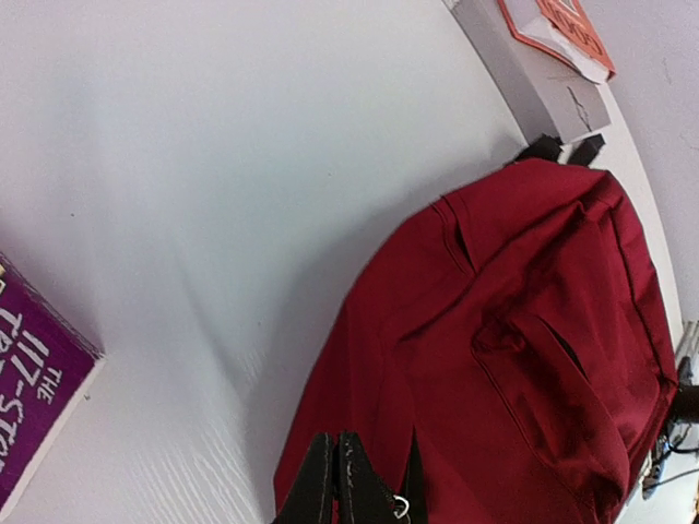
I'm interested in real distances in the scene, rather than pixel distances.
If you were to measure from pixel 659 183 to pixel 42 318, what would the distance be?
803mm

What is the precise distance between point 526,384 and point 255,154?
24.4cm

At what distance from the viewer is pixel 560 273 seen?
24.8cm

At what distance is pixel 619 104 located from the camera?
1.646 feet

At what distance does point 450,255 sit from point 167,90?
0.214 m

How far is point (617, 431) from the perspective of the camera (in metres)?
0.206

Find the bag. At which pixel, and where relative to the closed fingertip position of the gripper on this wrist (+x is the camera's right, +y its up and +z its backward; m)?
(525, 328), offset (0.128, 0.001, -0.139)

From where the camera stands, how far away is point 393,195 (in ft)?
0.843

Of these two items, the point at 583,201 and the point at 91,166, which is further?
the point at 583,201

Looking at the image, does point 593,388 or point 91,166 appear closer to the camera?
point 91,166

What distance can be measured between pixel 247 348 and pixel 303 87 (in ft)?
0.587

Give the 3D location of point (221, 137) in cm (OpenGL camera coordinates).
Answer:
(-7.4, 7.4, -21.7)

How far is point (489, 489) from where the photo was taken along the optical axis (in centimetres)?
20.7

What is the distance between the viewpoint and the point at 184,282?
0.195 meters

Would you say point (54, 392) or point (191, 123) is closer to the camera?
point (54, 392)

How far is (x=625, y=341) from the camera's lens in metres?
0.260

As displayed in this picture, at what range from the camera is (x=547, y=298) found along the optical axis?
0.242 meters

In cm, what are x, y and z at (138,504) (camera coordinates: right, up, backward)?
(-11.6, -14.3, -15.8)
